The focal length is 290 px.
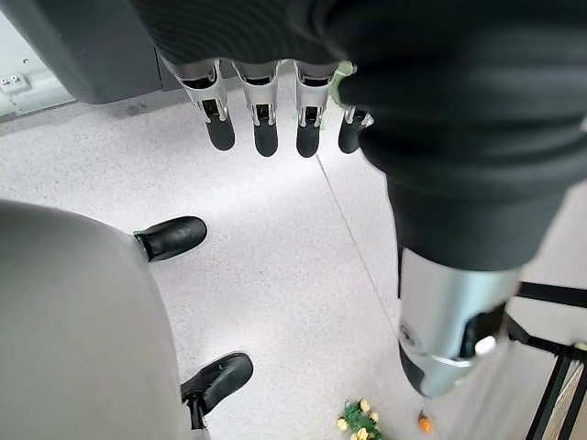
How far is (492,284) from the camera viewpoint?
0.069 m

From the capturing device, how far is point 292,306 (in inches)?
24.89

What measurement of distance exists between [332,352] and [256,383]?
0.584 feet

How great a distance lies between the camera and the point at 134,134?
1.874 ft

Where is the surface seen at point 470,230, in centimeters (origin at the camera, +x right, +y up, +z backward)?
(3.6, 0.1, -6.1)

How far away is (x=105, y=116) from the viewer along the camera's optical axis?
0.559 metres

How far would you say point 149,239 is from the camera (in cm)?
53.5

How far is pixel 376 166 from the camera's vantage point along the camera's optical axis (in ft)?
0.223

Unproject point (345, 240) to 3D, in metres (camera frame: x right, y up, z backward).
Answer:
(0.108, -0.010, -0.681)

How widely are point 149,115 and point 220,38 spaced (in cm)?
61.3

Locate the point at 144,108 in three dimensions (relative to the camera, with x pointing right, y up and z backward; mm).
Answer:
(-313, 258, -579)

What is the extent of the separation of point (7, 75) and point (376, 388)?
93.1 centimetres

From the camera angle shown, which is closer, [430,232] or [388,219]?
[430,232]

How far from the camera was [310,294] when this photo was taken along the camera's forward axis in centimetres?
64.6

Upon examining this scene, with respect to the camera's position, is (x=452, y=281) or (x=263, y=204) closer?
(x=452, y=281)

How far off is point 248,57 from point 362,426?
0.766 metres

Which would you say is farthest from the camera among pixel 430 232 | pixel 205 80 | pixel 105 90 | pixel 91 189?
pixel 91 189

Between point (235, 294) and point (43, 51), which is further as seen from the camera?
point (235, 294)

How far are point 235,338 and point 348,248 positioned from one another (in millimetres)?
320

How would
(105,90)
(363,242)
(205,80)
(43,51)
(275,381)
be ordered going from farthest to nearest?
(363,242) > (275,381) > (105,90) > (43,51) > (205,80)

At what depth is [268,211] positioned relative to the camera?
0.635 meters

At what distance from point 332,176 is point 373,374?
47.8 cm

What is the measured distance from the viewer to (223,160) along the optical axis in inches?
24.25
